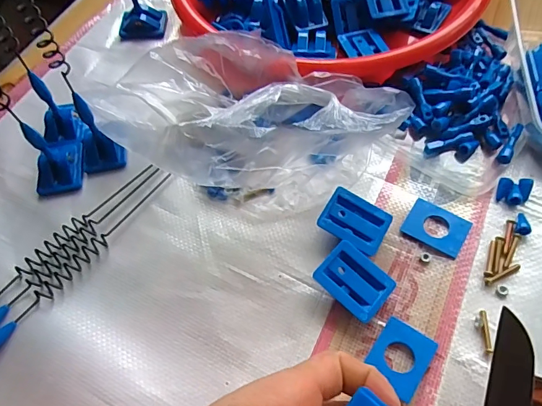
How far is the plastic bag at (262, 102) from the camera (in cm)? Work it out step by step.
Opposite edges: (100, 61), (355, 163)
Real size ≈ 20.6 cm
Size in the image = √((355 − 100)² + (163 − 61)²) = 275 px
Focal length ≈ 420 px
Depth = focal length × real size ÷ size in the image = 420 × 20.6 ÷ 275 = 31.5 cm
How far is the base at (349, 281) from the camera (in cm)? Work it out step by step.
Opposite edges: (326, 257), (382, 306)
Real size ≈ 4.8 cm
Size in the image = √((382 − 326)² + (306 − 257)²) = 74 px
Depth = focal length × real size ÷ size in the image = 420 × 4.8 ÷ 74 = 27.2 cm
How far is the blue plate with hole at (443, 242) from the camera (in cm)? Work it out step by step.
Opposite edges: (408, 214), (464, 242)
Real size ≈ 4.4 cm
Size in the image = √((464 − 408)² + (242 − 214)²) = 63 px
Depth = focal length × real size ÷ size in the image = 420 × 4.4 ÷ 63 = 29.3 cm
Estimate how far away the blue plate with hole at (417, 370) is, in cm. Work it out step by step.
Opposite edges: (434, 341), (399, 399)
Real size ≈ 4.1 cm
Size in the image = √((434 − 399)² + (399 − 341)²) = 68 px
Depth = focal length × real size ÷ size in the image = 420 × 4.1 ÷ 68 = 25.3 cm
